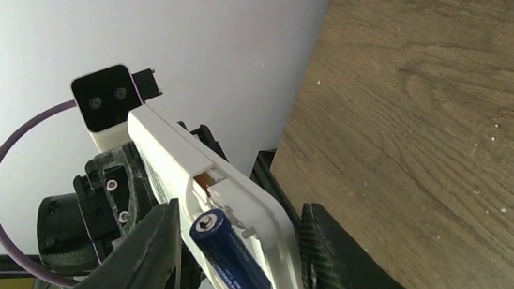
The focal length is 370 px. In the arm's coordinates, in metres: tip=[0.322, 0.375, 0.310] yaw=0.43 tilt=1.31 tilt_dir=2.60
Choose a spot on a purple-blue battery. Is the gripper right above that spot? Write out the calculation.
Purple-blue battery: at (219, 242)
Going straight down, the gripper lands at: (249, 225)
Gap right in the picture ≈ 0.000 m
Gap up in the picture ≈ -0.004 m
Picture right, in the arm's axes = (cos(yaw), sin(yaw)) = (cos(0.43), sin(0.43)) = (0.909, 0.417)
Picture up, in the arm's axes = (-sin(yaw), cos(yaw)) = (-0.417, 0.909)
Move = gap right * picture right + gap up * picture up = 0.000 * (0.909, 0.417) + (-0.004) * (-0.417, 0.909) = (0.002, -0.004) m
New position = tip + move = (0.322, 0.375) + (0.002, -0.004) = (0.324, 0.371) m
Distance to move = sqrt(0.002^2 + (-0.004)^2) = 0.004 m
Lined up (within 0.02 m)? 0.004 < 0.02, so yes
